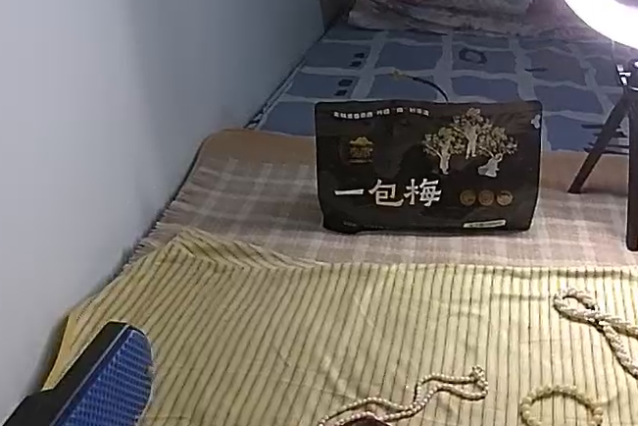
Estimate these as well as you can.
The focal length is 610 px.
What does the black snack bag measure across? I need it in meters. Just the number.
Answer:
0.143
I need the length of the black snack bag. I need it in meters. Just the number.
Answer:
0.238
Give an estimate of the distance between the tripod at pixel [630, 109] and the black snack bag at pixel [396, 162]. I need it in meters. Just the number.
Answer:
0.265
